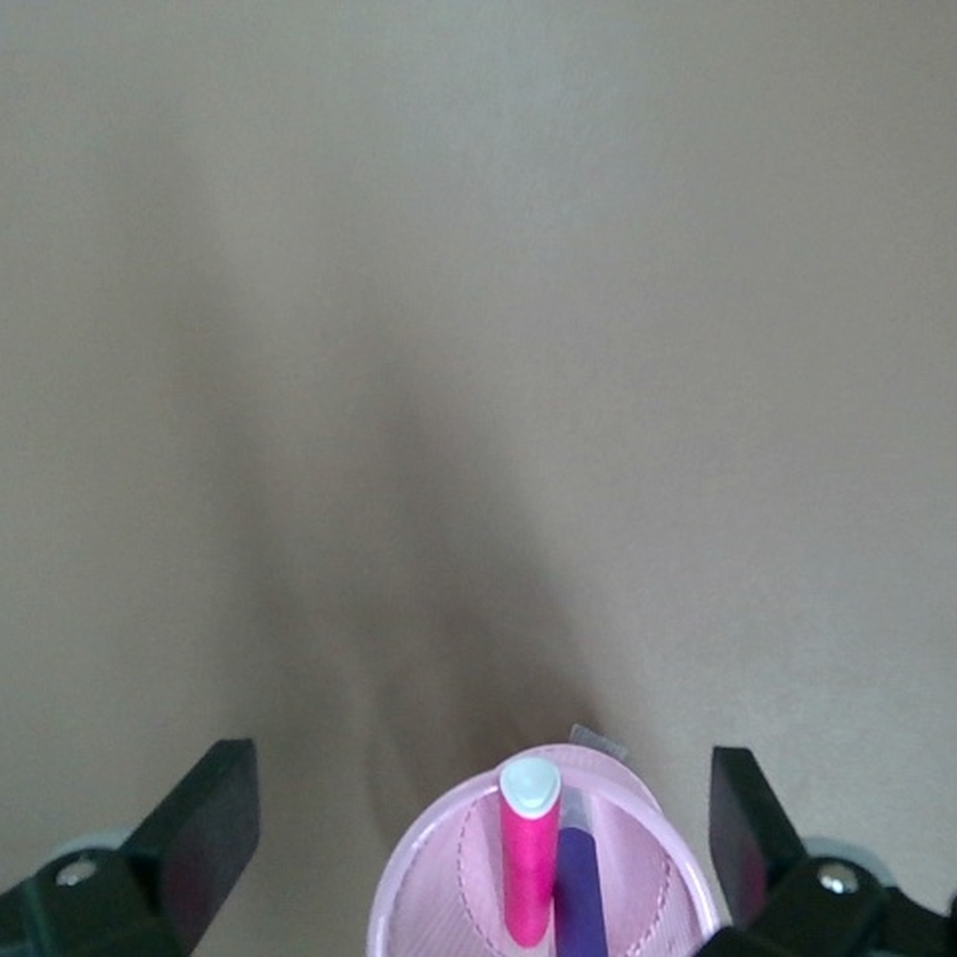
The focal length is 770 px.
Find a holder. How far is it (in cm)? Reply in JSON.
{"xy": [419, 882], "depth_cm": 20.8}
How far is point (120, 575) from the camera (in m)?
0.319
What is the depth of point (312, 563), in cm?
31.4
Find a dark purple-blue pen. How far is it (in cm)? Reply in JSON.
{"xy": [579, 894], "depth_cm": 21.3}
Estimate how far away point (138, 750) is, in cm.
30.3
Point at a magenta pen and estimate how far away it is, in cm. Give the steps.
Location: (529, 870)
Edges: (503, 851), (557, 851)
Apparent span = 557 − 503 = 54 px
Actual span ≈ 1.4 cm
Distance from the camera = focal length × actual span / apparent span = 770 × 1.4 / 54 = 20.0 cm
